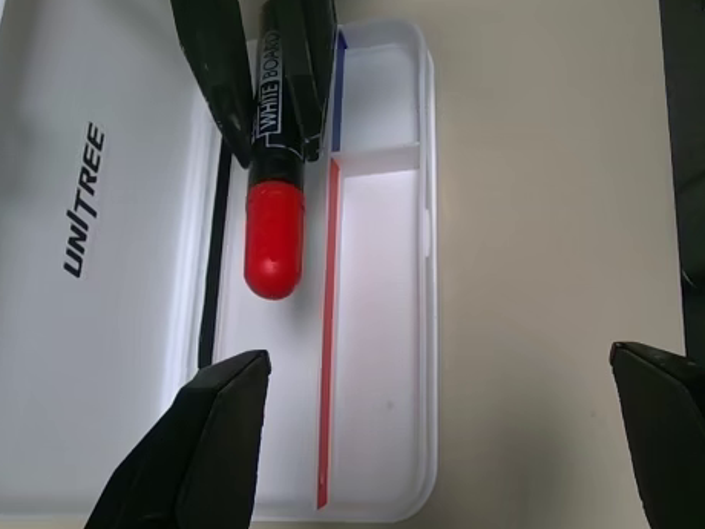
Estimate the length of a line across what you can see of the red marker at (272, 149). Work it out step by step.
Physical span: about 1.5 cm
Endpoints: (253, 149), (301, 151)
Span in the image = sqrt((301 - 253)^2 + (151 - 149)^2) = 48 px
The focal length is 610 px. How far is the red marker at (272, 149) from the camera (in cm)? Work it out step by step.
Distance from the camera = focal length * physical span / span in the image = 610 * 1.5 / 48 = 19.1 cm
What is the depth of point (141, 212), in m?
0.21
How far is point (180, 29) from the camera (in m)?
0.18
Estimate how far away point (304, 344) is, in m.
0.22
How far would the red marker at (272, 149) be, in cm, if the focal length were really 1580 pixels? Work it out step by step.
Distance from the camera = focal length * physical span / span in the image = 1580 * 1.5 / 48 = 49.4 cm
